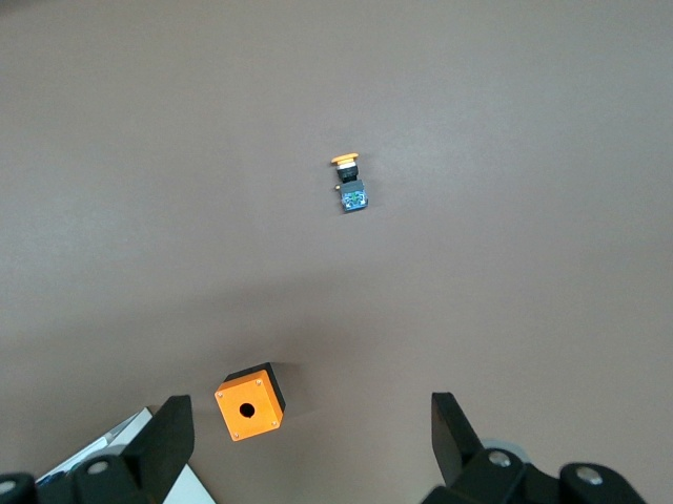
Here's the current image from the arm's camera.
**Question:** Camera-to-point at (563, 191) range?
**Answer:** 583 millimetres, roughly.

**Question:** Is the yellow-capped button less than 800 millimetres away from where the picture was taken? Return a boolean. Don't guess: give null if it isn't shown.
**Answer:** true

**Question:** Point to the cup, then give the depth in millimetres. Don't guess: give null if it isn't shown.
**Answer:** null

